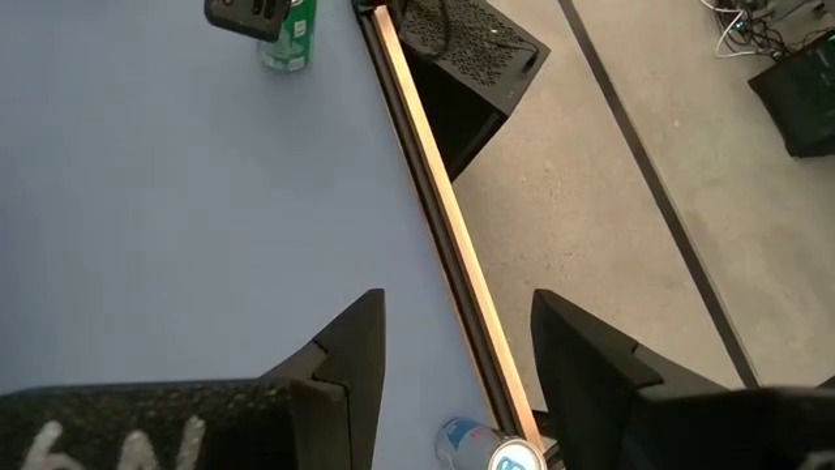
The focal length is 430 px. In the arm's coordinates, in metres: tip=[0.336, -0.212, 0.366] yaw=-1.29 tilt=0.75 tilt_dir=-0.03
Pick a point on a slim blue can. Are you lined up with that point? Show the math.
Slim blue can: at (474, 448)
Spot straight below the gripper: (335, 371)
Offset right in the image ~ 0.117 m
Offset up in the image ~ -0.066 m
Image right, in the arm's axes = (cos(yaw), sin(yaw)) = (cos(-1.29), sin(-1.29)) = (0.277, -0.961)
Image up, in the arm's axes = (-sin(yaw), cos(yaw)) = (0.961, 0.277)
Move = offset right * image right + offset up * image up = 0.117 * (0.277, -0.961) + (-0.066) * (0.961, 0.277) = (-0.031, -0.131) m
Target = tip + move = (0.336, -0.212) + (-0.031, -0.131) = (0.305, -0.343) m
Length of the move = sqrt((-0.031)**2 + (-0.131)**2) = 0.135 m
Lined up (within 0.02 m)? 0.135 >= 0.02, so no
